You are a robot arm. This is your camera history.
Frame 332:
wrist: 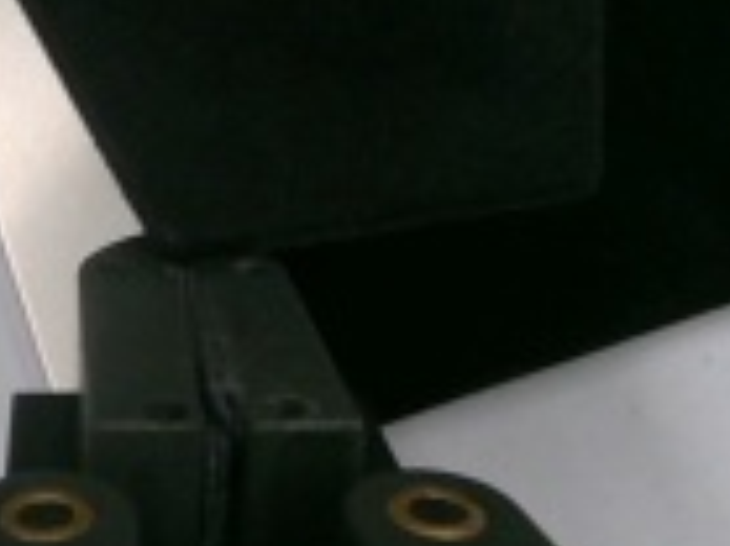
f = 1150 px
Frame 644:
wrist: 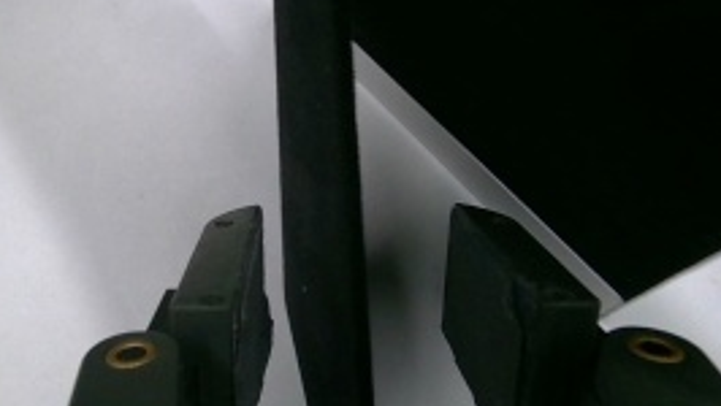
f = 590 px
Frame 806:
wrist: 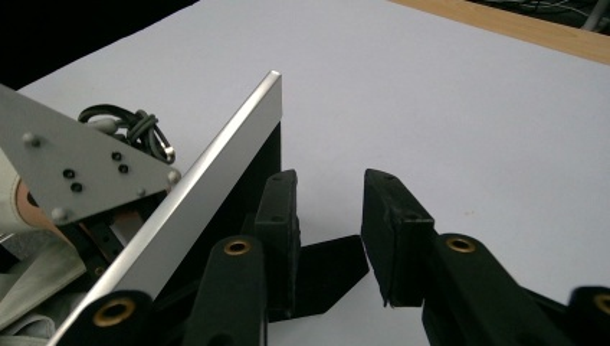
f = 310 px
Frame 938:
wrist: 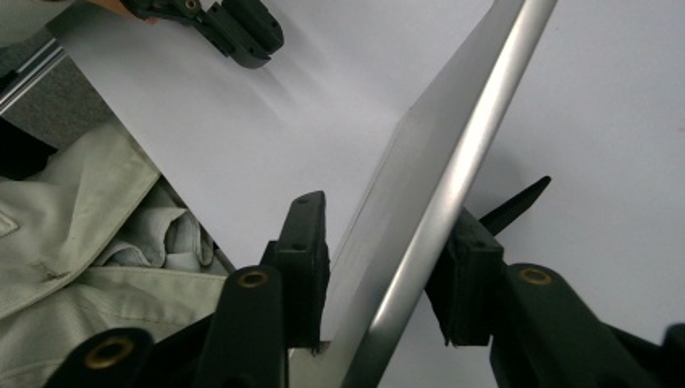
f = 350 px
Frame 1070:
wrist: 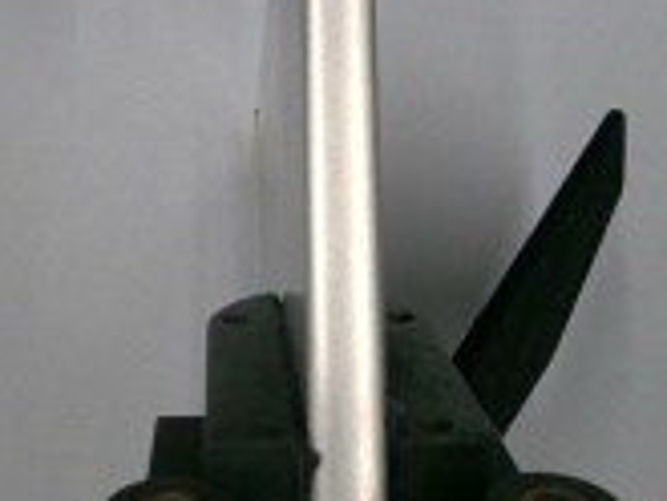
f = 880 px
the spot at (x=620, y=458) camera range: 24.3 cm
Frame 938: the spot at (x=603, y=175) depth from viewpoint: 20.6 cm
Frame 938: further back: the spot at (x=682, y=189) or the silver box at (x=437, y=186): The spot at (x=682, y=189)
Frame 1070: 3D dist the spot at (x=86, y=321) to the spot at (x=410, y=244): 9.1 cm
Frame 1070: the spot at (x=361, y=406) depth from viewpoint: 7.9 cm
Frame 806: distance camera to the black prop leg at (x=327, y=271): 23.6 cm
